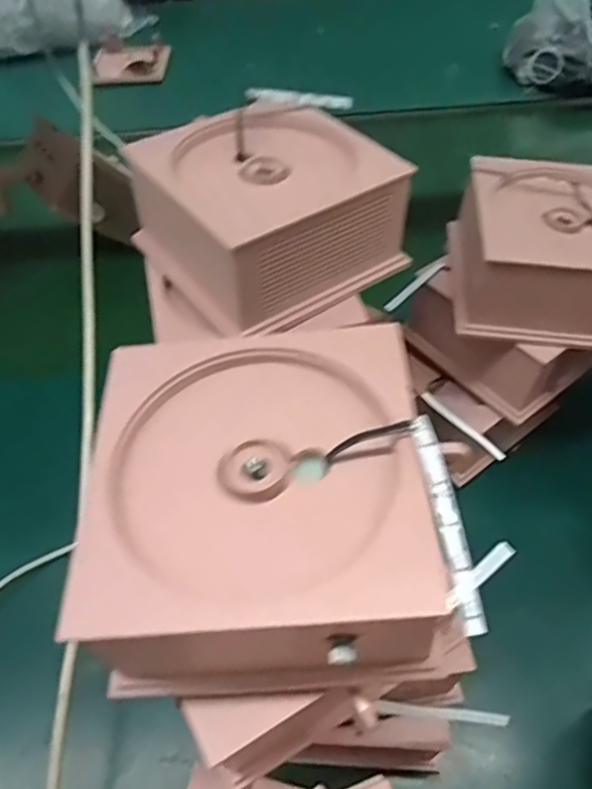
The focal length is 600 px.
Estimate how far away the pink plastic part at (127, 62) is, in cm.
87.6
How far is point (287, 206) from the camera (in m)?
0.277
